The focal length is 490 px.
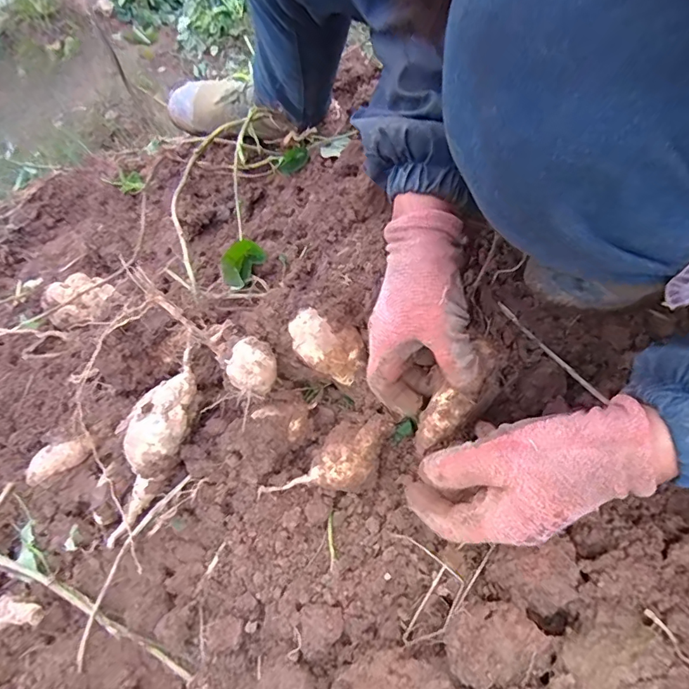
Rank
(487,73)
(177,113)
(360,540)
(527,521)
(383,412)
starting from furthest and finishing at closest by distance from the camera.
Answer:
1. (177,113)
2. (383,412)
3. (360,540)
4. (527,521)
5. (487,73)

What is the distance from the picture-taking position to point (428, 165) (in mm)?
322

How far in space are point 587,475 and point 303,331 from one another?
0.765ft

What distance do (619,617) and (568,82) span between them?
29.2cm

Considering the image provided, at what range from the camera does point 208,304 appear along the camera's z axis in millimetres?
490

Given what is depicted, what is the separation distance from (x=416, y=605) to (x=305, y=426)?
16.1cm

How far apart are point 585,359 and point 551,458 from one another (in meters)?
0.19

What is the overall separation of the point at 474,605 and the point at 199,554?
24.6 cm

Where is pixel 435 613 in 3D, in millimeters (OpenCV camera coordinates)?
(62, 182, 335)

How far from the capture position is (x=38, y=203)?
889 mm

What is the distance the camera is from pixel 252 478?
0.40m

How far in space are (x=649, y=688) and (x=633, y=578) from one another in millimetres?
62

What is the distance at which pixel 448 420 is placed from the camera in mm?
351

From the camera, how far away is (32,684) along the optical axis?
0.41 meters

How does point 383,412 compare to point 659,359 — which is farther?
point 383,412

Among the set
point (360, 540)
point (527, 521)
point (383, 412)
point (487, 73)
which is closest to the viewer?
point (487, 73)

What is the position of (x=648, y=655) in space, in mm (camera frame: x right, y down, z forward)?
(164, 168, 267)

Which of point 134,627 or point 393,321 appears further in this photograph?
point 134,627

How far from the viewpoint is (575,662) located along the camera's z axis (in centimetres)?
27.6

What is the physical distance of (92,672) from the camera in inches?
16.18

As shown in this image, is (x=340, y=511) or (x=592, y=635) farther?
(x=340, y=511)

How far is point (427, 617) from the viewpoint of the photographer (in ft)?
1.10

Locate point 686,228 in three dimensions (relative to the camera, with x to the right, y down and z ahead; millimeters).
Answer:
(111, -38, 157)
